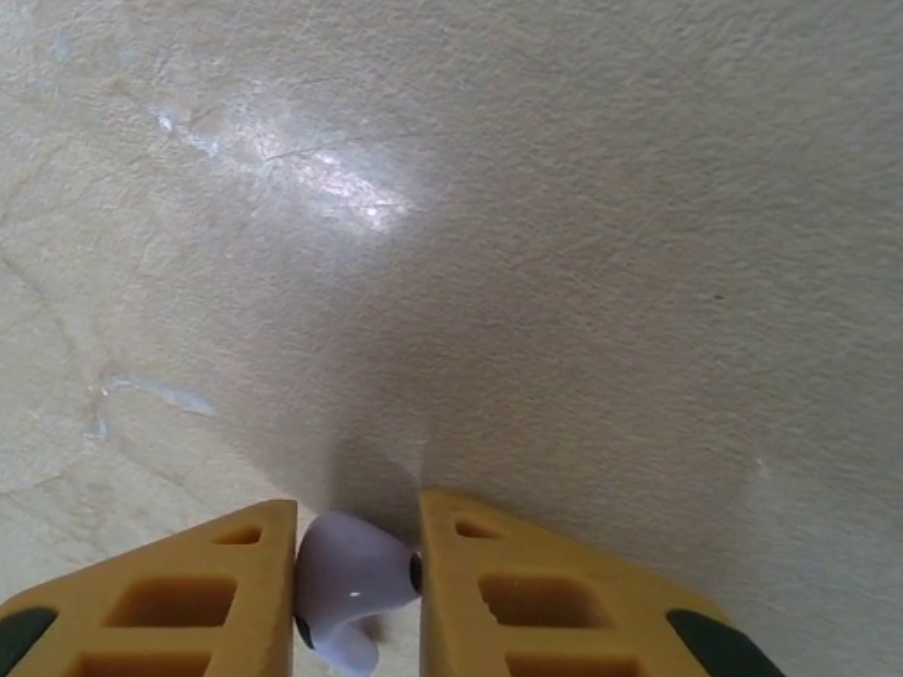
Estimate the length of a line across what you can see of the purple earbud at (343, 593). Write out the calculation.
Actual size ≈ 1.8 cm
Opposite edges: (312, 647), (381, 530)
Size in the image = √((381 - 312)² + (647 - 530)²) = 136 px
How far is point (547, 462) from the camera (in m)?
0.080
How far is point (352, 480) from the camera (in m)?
0.093
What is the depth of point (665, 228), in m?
0.064
